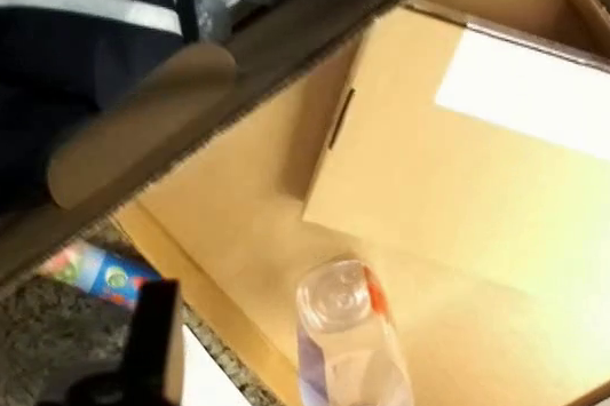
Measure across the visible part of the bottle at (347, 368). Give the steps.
True size ≈ 6.5 cm
Endpoints: (300, 383), (400, 352)
Size in pixels = √((400 − 300)² + (383 − 352)²) = 105 px
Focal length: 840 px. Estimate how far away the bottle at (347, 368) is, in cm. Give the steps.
Distance = focal length × true size / size in pixels = 840 × 6.5 / 105 = 52.0 cm
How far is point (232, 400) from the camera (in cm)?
61.0
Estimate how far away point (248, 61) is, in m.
0.37
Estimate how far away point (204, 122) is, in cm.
33.3
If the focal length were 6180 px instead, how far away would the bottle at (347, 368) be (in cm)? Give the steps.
Distance = focal length × true size / size in pixels = 6180 × 6.5 / 105 = 382.6 cm
